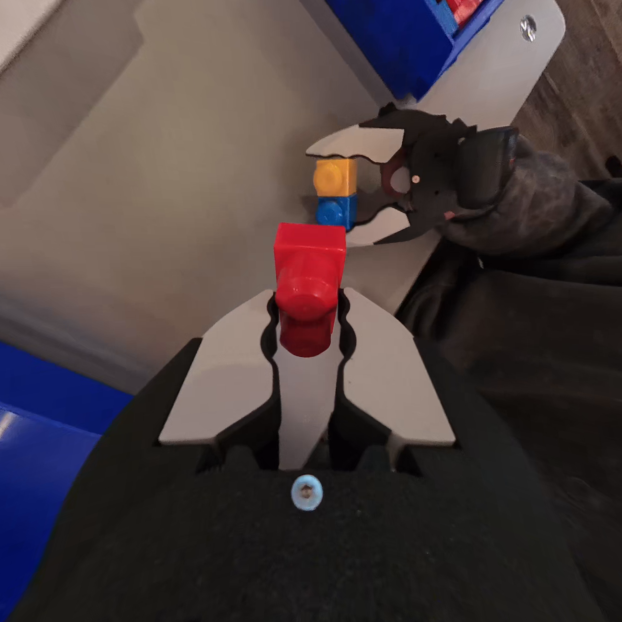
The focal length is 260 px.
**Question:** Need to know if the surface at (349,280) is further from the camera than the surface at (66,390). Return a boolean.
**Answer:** True

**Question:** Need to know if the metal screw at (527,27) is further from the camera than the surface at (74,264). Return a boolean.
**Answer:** True

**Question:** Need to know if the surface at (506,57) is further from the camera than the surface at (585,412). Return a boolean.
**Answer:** True

